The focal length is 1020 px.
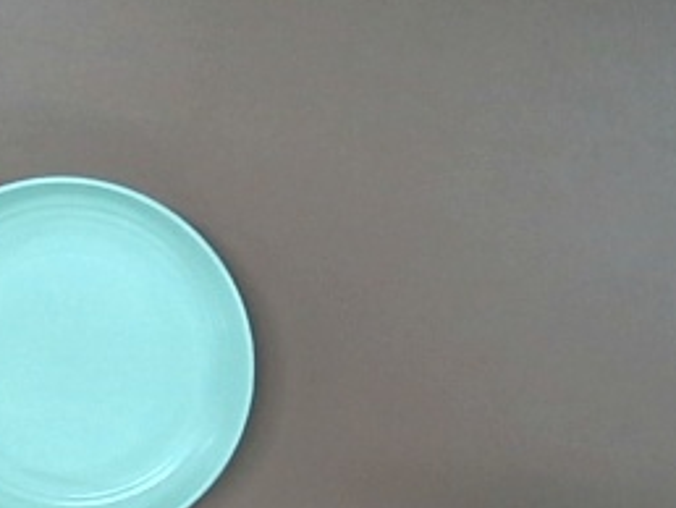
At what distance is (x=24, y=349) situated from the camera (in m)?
0.534

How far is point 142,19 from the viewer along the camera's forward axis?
53.8cm

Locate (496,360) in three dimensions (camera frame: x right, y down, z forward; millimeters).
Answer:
(85, 59, 573)

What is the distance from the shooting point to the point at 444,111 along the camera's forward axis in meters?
0.561

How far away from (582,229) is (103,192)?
10.06 inches

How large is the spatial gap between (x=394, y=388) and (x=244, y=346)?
0.298 feet

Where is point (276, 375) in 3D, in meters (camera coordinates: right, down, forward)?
(-0.034, 0.067, 0.558)

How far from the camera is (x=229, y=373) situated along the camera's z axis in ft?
1.764

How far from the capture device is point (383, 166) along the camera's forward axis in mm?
559

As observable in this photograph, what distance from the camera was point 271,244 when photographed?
0.553m

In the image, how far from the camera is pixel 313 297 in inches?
21.96

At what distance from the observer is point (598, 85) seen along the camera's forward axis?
0.571 m

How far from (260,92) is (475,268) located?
0.148 meters

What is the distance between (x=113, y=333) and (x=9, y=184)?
0.319 feet

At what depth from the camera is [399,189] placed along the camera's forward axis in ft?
1.840

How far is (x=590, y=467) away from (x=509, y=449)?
1.86 inches

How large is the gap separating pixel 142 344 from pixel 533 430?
0.222 metres

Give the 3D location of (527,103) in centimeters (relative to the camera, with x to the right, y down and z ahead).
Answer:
(9.6, -7.6, 56.7)
